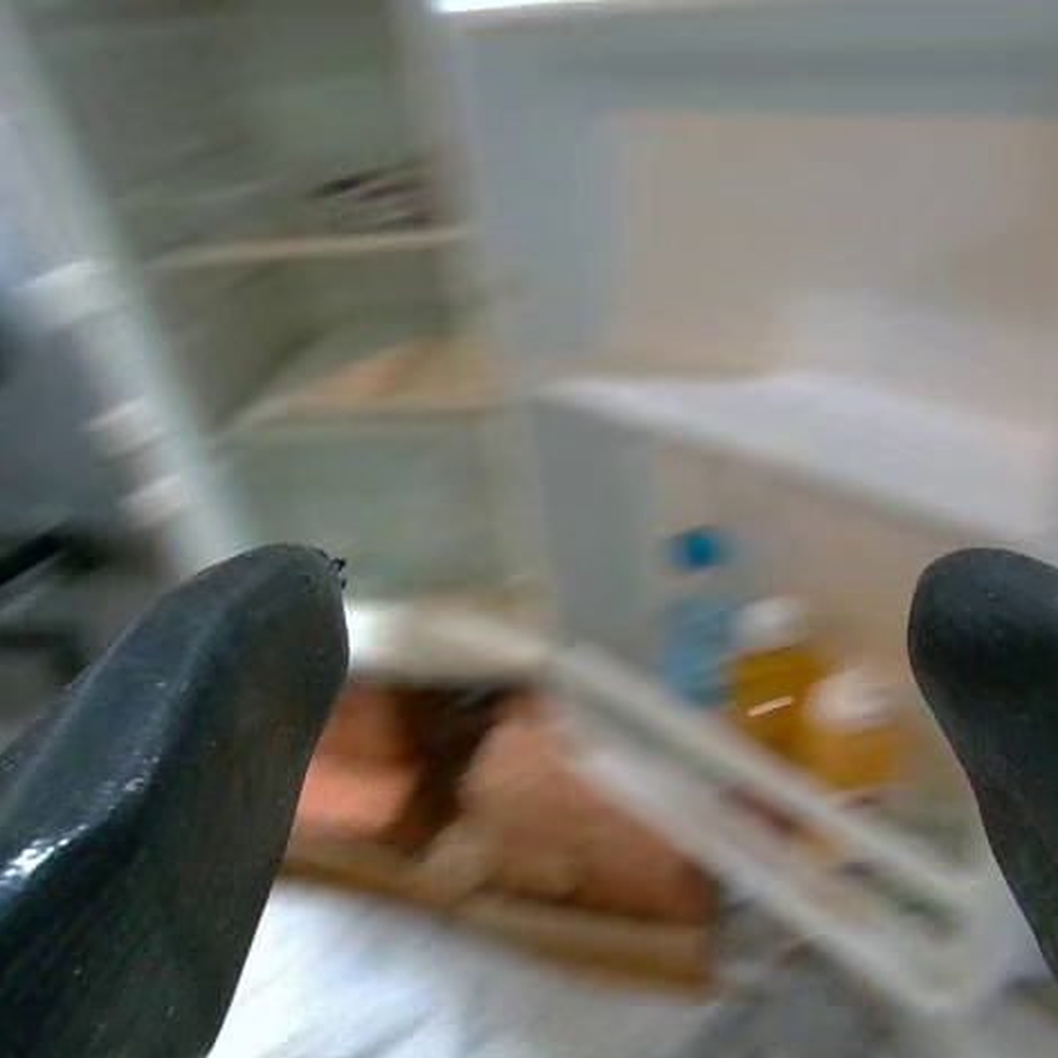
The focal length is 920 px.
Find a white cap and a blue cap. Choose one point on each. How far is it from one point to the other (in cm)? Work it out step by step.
White cap: pixel (771, 623), depth ≈ 54.2 cm
Blue cap: pixel (697, 549), depth ≈ 58.4 cm
Difference across the image ≈ 5.8 cm
Depth difference = 58.4 - 54.2 = 4.2 cm
Straight-line distance = sqrt(difference across the image^2 + depth difference^2) = sqrt(5.8^2 + 4.2^2) = 7.2 cm
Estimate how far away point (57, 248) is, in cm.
74.3
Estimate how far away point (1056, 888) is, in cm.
7.7
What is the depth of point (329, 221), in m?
0.823
